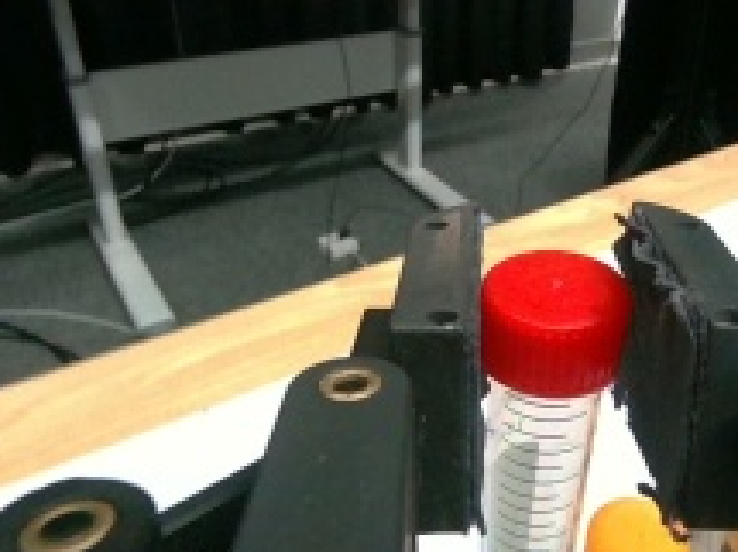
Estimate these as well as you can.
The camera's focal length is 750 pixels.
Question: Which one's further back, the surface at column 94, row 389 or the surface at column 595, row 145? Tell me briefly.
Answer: My answer is the surface at column 595, row 145.

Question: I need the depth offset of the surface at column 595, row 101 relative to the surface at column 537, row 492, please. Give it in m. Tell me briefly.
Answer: Close to 2.36 m.

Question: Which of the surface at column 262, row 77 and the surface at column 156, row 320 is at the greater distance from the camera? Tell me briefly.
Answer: It would be the surface at column 262, row 77.

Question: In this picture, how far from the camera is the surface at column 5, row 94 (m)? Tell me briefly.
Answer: Around 1.94 m.

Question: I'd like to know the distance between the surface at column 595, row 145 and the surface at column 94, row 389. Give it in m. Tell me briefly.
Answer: It's about 1.95 m.

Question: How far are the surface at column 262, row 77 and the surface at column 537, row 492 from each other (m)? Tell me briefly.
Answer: They're about 1.72 m apart.

